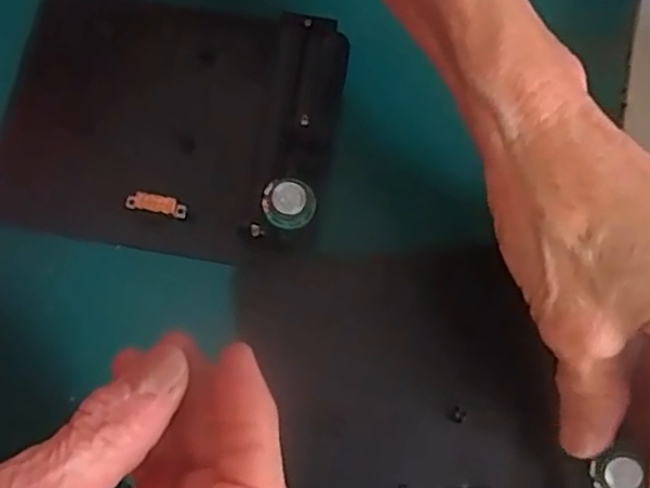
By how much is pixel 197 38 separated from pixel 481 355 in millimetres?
176

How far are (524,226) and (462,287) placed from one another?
2.73 inches

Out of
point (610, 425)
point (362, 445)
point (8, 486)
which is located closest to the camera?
point (8, 486)

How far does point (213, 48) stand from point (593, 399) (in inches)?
7.96

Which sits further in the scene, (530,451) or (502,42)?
(530,451)

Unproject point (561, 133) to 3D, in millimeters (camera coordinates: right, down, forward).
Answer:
(69, -32, 221)

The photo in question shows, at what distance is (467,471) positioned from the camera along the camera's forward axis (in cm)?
26.7

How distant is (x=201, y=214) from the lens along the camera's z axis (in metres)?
0.291

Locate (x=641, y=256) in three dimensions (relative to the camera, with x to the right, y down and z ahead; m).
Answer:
(0.086, 0.004, 0.207)

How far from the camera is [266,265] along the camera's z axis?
0.974ft

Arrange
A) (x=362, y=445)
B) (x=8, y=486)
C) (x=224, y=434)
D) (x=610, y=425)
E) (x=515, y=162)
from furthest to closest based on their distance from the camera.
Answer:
1. (x=362, y=445)
2. (x=610, y=425)
3. (x=515, y=162)
4. (x=224, y=434)
5. (x=8, y=486)

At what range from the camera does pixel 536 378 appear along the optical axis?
273mm

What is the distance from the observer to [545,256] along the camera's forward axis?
0.218m

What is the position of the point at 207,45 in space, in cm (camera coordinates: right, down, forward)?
(-5.0, -8.5, 31.5)

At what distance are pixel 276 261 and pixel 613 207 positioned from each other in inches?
5.23

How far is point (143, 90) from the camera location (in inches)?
12.22

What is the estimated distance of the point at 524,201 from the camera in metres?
0.221

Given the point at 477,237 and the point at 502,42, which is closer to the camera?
the point at 502,42

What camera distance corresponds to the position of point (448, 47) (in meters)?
0.237

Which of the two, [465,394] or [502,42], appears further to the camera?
[465,394]

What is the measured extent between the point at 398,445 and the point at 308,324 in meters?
0.056

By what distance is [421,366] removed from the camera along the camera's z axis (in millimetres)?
282
